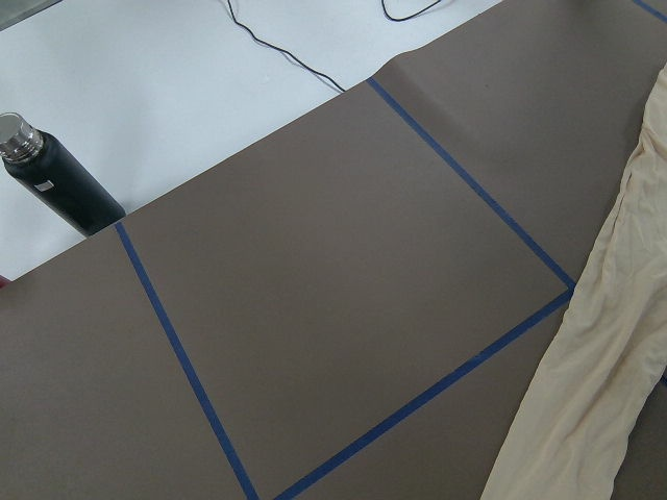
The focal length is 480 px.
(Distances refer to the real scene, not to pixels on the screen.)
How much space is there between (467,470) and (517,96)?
47.7 cm

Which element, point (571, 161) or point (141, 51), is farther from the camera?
point (141, 51)

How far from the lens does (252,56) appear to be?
35.11 inches

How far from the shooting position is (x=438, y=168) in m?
0.617

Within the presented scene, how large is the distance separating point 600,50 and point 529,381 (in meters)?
0.485

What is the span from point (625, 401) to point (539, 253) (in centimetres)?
17.3

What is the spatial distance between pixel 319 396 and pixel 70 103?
0.740 meters

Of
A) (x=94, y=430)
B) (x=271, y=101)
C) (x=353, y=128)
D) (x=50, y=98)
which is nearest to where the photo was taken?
(x=94, y=430)

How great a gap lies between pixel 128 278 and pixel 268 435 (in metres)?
0.261

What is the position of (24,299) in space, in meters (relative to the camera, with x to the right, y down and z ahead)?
(-0.382, 0.058, 0.597)

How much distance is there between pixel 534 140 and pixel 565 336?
26.1 cm

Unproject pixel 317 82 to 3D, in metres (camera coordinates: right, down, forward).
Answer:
(-0.029, -0.297, 0.846)

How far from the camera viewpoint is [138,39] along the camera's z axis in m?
0.948

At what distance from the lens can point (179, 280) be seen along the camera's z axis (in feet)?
1.922

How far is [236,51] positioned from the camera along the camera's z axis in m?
0.902

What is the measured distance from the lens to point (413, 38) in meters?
0.869

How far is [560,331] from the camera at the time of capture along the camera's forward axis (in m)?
0.506

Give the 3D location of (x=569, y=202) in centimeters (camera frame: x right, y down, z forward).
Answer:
(28.0, -6.0, 57.6)

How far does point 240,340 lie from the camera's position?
21.44 inches

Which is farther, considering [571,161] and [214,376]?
[571,161]

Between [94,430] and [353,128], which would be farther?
[353,128]

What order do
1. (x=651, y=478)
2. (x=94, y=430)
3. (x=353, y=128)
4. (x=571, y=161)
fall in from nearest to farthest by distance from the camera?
(x=651, y=478)
(x=94, y=430)
(x=571, y=161)
(x=353, y=128)

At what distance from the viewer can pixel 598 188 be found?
58.0 centimetres
